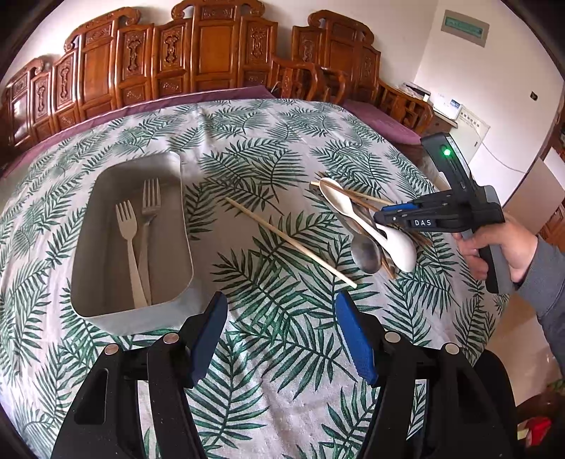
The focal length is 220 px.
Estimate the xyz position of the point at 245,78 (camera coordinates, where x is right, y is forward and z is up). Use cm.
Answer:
(-20.8, 97.1, 91.8)

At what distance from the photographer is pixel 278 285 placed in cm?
21.5

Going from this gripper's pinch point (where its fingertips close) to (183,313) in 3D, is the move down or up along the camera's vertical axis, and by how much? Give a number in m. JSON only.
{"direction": "down", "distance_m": 0.026}

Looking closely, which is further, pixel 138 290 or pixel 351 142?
pixel 351 142

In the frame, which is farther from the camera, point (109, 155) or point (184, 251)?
point (109, 155)

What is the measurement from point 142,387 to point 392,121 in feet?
4.81

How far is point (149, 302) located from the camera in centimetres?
17.5

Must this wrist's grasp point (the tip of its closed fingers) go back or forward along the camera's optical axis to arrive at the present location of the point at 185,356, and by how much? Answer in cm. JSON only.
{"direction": "back", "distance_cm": 6.2}

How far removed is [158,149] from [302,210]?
29.4cm

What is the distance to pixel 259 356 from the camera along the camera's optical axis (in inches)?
6.64

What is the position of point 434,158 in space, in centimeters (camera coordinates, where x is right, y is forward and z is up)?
(15.5, 17.0, 8.3)

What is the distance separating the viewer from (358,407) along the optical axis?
0.15m

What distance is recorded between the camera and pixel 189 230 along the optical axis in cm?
23.8

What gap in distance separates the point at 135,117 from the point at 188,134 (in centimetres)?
24.0

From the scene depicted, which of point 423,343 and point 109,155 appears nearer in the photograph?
point 423,343

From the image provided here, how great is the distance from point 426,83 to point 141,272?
89.27 inches

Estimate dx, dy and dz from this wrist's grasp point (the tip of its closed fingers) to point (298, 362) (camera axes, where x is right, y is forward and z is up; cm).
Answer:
(1.4, 3.9, -7.3)

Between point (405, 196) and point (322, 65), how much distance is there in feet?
4.02

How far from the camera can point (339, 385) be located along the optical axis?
15.9cm

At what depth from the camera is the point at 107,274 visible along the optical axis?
0.18 meters

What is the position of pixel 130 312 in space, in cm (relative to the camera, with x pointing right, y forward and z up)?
(-10.9, 12.1, -5.2)

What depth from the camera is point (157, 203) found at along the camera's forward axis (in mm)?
247

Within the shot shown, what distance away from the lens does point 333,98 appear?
0.78 meters

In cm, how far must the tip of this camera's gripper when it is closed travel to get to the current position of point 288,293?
8.3

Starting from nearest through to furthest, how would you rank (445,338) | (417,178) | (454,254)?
(445,338), (454,254), (417,178)

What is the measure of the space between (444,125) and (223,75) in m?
1.56

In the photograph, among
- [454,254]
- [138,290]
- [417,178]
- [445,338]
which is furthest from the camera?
[417,178]
